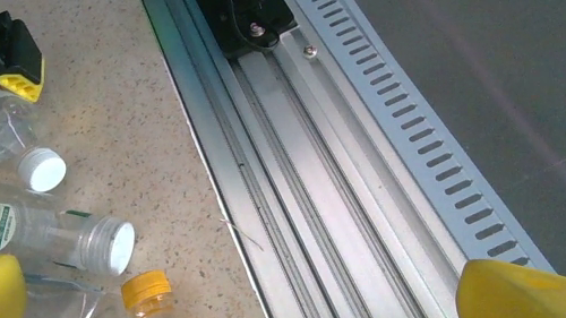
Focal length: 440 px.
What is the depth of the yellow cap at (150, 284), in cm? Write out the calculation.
Actual size ≈ 2.9 cm
Endpoints: (122, 296), (166, 278)
Size in the image = √((166 - 122)² + (296 - 278)²) = 48 px
Distance = focal length · actual size / size in the image = 440 · 2.9 / 48 = 26.6 cm
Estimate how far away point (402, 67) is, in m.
0.34
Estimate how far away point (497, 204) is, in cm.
28.3
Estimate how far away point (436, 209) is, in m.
0.29
